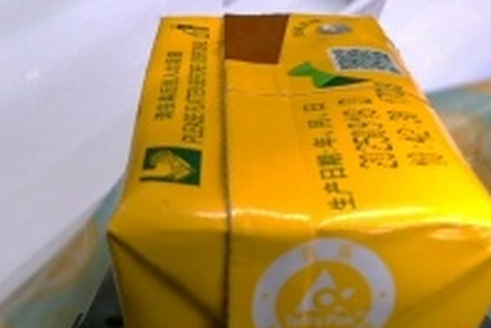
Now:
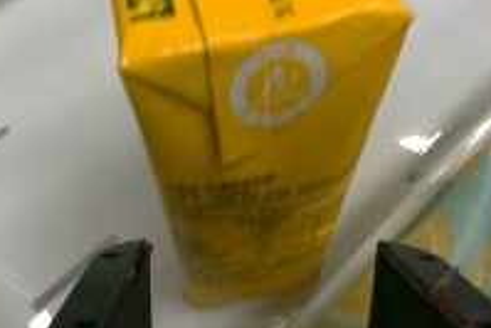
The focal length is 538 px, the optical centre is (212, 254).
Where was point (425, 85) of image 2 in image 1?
hidden
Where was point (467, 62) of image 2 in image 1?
hidden
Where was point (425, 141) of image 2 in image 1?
hidden
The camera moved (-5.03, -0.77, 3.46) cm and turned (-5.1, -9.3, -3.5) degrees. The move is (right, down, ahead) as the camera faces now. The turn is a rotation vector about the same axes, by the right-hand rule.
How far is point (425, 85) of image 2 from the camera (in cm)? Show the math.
Same point in image 1: hidden, so can't triangulate
Estimated depth: about 20.8 cm
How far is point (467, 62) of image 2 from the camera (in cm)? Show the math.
Same point in image 1: hidden, so can't triangulate
Estimated depth: about 21.0 cm
